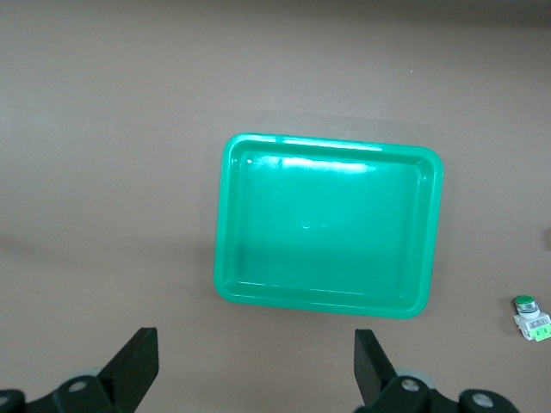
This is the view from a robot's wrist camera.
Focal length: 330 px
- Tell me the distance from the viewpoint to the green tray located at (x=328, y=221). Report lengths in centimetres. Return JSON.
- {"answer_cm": 53.4}
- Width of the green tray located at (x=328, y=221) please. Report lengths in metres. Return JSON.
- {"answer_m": 0.329}
